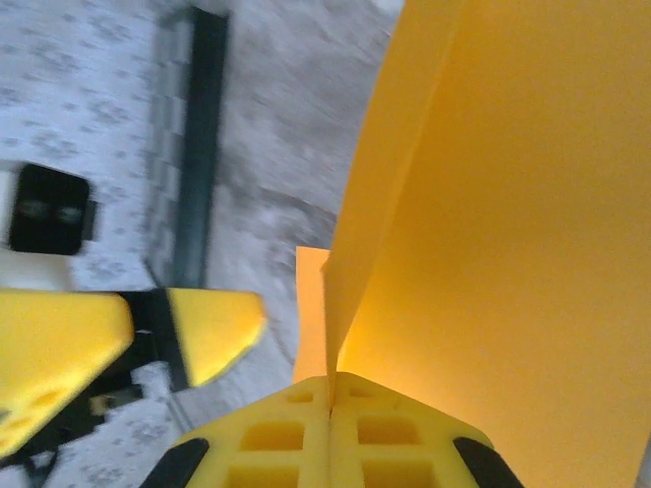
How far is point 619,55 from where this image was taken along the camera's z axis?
0.13 meters

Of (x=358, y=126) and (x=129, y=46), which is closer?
(x=358, y=126)

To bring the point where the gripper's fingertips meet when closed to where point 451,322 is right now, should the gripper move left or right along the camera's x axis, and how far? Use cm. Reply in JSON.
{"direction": "right", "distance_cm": 5.4}

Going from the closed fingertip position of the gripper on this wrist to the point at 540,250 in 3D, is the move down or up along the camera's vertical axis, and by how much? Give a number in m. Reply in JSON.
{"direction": "up", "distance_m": 0.033}

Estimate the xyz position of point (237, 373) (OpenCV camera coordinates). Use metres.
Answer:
(-0.096, 0.139, 0.428)

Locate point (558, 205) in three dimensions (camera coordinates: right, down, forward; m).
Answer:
(0.087, -0.014, 0.147)

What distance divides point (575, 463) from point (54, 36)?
69.3 cm

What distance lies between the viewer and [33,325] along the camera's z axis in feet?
0.37

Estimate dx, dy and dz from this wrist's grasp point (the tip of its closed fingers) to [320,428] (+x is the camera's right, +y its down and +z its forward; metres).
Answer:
(-0.002, -0.005, -0.027)

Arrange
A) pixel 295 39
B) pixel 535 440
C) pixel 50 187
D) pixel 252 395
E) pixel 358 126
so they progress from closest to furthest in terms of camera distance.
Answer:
pixel 535 440 < pixel 50 187 < pixel 358 126 < pixel 295 39 < pixel 252 395

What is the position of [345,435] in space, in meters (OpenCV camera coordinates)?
(0.003, 0.031, 0.064)

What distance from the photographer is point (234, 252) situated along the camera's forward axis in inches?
16.88

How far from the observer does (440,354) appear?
180mm

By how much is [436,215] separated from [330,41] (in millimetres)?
172

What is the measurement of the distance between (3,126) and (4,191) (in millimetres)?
449

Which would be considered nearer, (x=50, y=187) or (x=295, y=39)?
(x=50, y=187)

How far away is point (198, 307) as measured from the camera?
222 mm

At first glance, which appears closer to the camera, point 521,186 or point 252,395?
point 521,186

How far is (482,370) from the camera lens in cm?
16.8

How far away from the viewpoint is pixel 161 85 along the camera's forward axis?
1.724ft

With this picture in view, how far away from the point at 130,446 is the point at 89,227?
0.59 meters

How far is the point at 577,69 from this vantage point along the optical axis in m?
0.14

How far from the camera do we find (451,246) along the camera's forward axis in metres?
0.17

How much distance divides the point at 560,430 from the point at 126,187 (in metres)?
0.62

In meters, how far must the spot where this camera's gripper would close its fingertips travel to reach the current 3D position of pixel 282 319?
0.25

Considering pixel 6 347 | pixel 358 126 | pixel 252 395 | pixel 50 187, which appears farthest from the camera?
pixel 252 395

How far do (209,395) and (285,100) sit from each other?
37.8 centimetres
